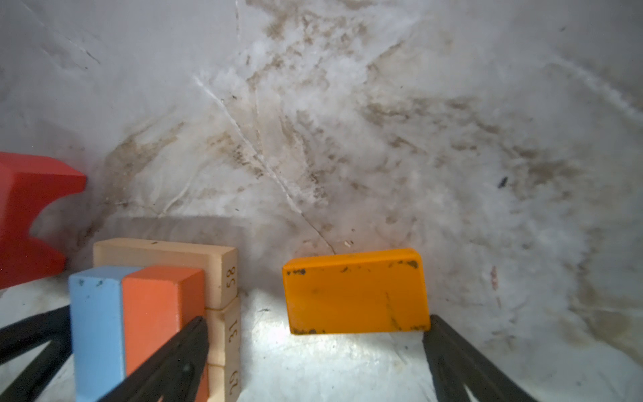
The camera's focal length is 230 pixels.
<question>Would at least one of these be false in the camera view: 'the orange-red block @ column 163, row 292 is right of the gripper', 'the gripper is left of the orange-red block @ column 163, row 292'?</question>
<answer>yes</answer>
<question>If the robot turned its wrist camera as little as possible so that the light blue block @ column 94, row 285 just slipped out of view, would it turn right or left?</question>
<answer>right</answer>
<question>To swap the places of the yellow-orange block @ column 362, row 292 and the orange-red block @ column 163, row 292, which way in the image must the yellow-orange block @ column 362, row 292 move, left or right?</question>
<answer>left</answer>
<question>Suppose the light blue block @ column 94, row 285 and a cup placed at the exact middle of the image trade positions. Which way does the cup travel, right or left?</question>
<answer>left</answer>
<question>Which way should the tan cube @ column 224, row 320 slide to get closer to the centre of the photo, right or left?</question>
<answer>right</answer>
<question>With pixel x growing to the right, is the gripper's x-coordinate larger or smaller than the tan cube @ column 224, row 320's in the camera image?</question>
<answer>larger</answer>
